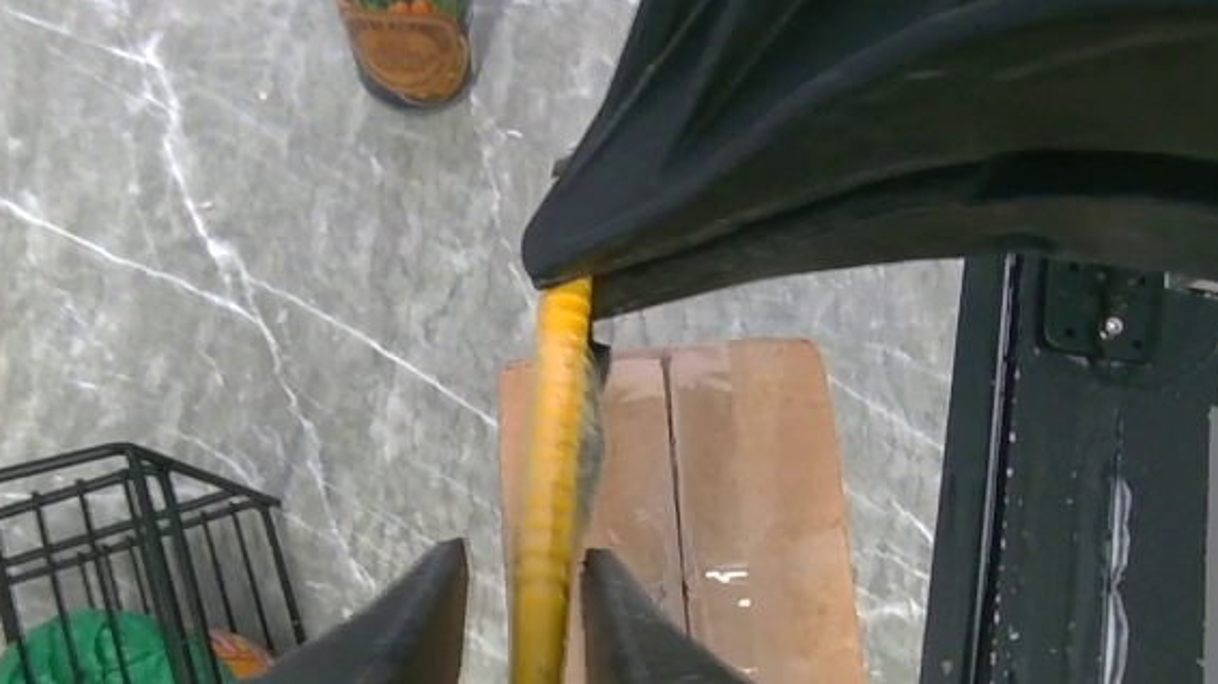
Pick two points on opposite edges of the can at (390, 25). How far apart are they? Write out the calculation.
Physical span ≈ 6.6 cm
Edges: (345, 27), (470, 23)
Span in the image = √((470 - 345)² + (27 - 23)²) = 125 px
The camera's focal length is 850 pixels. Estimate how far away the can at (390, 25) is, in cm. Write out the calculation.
Distance = focal length · physical span / span in the image = 850 · 6.6 / 125 = 44.9 cm
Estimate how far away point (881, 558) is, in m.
0.467
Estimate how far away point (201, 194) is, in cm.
49.5
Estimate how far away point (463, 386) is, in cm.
47.8
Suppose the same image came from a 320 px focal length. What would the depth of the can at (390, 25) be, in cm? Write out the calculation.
Distance = focal length · physical span / span in the image = 320 · 6.6 / 125 = 16.9 cm
